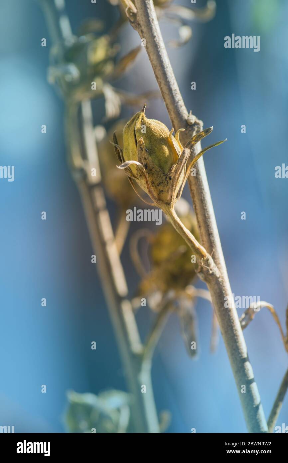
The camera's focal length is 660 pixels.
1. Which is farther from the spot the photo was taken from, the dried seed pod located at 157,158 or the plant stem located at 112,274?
the plant stem
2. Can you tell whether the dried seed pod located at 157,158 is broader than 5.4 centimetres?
no
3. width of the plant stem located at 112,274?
0.8 centimetres
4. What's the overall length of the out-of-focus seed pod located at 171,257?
3.3 centimetres
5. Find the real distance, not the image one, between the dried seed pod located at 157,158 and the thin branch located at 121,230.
9.7 centimetres
